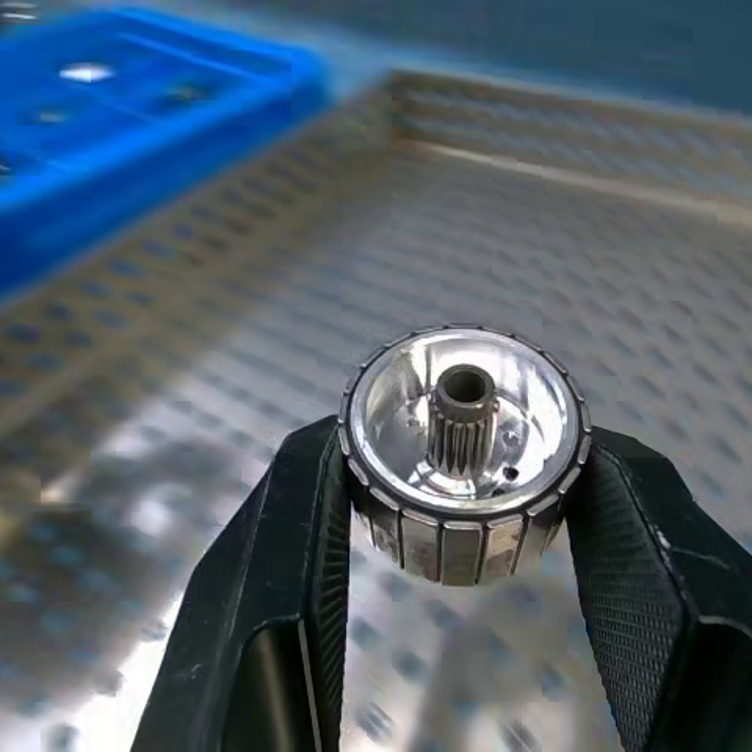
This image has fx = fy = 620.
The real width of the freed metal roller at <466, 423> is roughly 3.3cm.
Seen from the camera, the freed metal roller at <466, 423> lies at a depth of 8.4cm.
